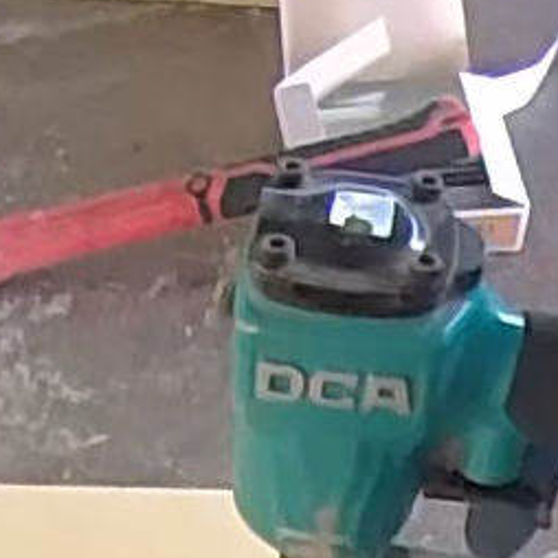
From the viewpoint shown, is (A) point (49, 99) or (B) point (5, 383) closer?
(B) point (5, 383)

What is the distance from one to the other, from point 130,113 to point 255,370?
1.678 ft

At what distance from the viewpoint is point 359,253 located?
328mm

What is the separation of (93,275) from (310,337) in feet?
1.35

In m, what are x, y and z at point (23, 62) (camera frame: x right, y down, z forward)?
(-0.169, -0.143, 0.880)

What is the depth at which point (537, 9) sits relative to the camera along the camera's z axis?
0.90 metres

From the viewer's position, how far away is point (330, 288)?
12.65 inches

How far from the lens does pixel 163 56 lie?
0.87 meters

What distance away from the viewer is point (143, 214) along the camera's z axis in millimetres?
707

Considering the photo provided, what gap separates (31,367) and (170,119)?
202 millimetres

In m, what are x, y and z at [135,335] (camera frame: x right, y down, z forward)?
(-0.074, 0.029, 0.701)

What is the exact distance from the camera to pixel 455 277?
33.2 centimetres

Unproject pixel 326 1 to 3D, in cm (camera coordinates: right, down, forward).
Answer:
(3.1, -18.0, 85.5)

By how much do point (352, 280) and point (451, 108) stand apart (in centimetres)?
40.3

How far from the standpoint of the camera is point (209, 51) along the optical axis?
0.87 meters

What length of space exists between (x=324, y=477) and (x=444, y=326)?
5.6cm

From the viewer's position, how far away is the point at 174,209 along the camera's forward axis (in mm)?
707

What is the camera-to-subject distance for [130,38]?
90.0 cm

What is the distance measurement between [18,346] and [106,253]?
0.07m
